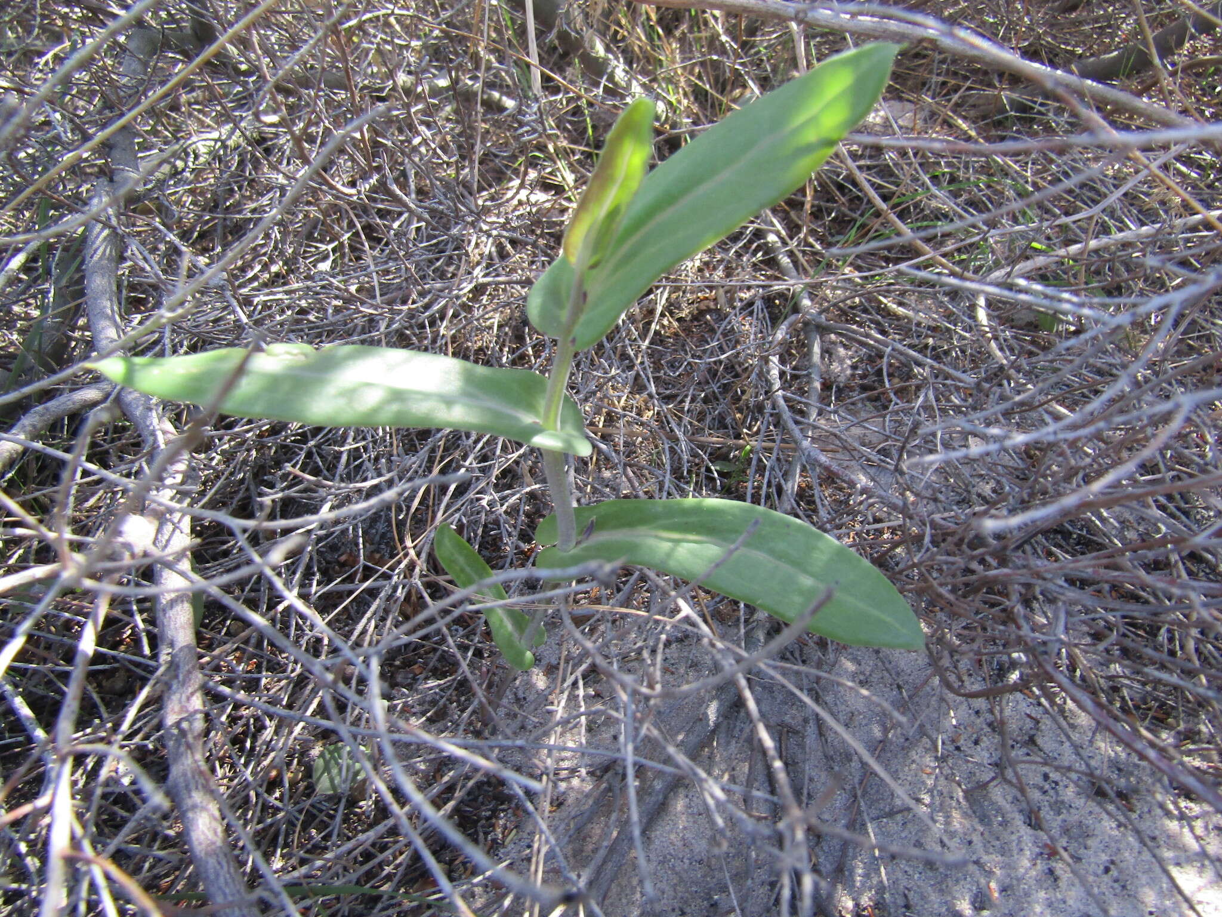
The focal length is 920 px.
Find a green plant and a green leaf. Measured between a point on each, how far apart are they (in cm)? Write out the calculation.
Green plant: at (582, 313), depth ~ 18.7 cm
Green leaf: at (361, 391), depth ~ 17.9 cm
Offset in the image plane ~ 4.6 cm
Depth offset = 18.7 - 17.9 = 0.8 cm
Straight-line distance = sqrt(offset in the image plane**2 + depth offset**2) = sqrt(4.6**2 + 0.8**2) = 4.7 cm
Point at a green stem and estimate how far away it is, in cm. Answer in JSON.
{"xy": [554, 409], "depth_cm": 19.6}
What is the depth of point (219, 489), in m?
0.277
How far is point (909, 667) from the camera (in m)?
0.255
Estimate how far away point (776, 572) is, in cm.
19.6
